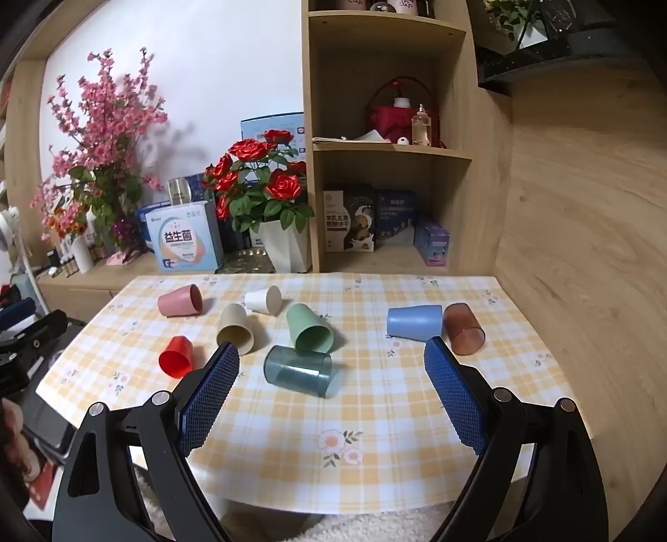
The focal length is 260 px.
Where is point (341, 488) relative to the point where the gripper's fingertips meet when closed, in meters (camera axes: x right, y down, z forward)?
(0.014, 0.226, 0.113)

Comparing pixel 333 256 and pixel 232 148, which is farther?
pixel 333 256

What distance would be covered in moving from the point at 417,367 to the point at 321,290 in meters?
0.322

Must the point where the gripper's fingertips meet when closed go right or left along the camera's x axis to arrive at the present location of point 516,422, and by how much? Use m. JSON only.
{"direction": "right", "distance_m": 0.057}

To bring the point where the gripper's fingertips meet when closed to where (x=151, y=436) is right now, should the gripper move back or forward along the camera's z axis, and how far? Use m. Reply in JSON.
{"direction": "back", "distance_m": 0.078}

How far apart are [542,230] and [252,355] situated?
0.686 meters

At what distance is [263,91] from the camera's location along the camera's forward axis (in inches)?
30.62

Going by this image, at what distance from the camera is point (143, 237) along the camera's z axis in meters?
1.004

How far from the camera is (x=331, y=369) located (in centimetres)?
42.9

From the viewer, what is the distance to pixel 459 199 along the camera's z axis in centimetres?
65.9

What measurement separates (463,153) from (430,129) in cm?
12.6

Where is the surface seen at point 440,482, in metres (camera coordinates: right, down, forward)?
(0.143, 0.264, 0.229)

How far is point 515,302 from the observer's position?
561 mm

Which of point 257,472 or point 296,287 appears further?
point 296,287

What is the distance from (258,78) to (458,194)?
2.762ft

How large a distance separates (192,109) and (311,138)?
708 mm

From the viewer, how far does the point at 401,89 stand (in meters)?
0.679

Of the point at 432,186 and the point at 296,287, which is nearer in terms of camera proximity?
the point at 296,287

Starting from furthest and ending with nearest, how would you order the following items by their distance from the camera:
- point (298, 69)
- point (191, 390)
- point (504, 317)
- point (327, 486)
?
point (298, 69) > point (504, 317) > point (327, 486) > point (191, 390)

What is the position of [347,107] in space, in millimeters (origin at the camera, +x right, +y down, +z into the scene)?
(64, -599, 771)

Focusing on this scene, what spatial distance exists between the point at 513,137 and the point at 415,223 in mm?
502

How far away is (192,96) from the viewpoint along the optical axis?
78.0 cm

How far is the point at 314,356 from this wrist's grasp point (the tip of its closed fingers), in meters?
0.257

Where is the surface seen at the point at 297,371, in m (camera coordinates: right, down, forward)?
(-0.046, 0.137, 0.356)

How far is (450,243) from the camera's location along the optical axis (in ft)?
2.472

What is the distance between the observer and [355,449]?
293mm

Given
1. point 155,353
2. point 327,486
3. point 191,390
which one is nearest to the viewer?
point 191,390
